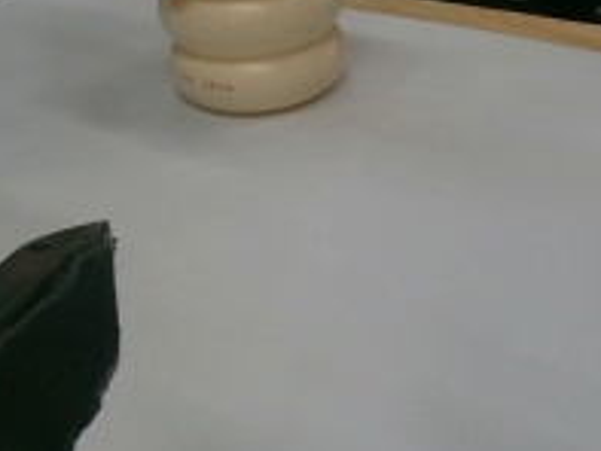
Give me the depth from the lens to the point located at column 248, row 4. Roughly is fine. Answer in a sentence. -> The scene depth at the point located at column 248, row 4 is 0.33 m.
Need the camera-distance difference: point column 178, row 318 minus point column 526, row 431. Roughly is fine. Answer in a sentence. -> The distance from the camera to point column 178, row 318 minus the distance to point column 526, row 431 comes out to 0.05 m.
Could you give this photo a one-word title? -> Tabletop
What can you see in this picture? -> A rounded, cream-coloured object with stacked bulging rings stands on a pale grey-white surface, with a dark gripper finger poking in at the lower left.
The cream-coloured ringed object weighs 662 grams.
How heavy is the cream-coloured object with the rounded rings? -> 662 grams
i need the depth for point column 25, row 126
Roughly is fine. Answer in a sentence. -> Point column 25, row 126 lies at roughly 0.38 m from the camera.
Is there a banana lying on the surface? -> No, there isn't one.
